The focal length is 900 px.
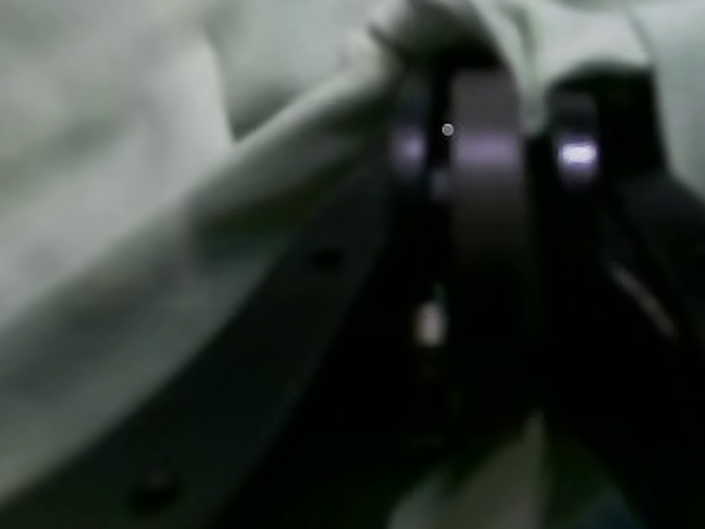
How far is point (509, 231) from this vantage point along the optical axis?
0.092 m

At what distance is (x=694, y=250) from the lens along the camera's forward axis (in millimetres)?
80

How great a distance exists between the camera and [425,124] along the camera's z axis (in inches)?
4.00

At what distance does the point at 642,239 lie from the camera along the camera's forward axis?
8.3 centimetres

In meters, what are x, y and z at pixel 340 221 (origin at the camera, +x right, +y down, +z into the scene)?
(-0.001, -0.005, 0.092)

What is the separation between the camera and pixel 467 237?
93mm

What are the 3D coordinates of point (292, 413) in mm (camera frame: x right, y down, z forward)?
(-4, 11, 69)

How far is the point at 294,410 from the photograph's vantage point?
70 millimetres

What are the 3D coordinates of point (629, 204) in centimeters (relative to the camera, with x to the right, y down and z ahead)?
(2.8, -0.6, 8.8)

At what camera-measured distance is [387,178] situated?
97 mm

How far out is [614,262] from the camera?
0.087 meters

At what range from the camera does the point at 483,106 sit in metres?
0.098
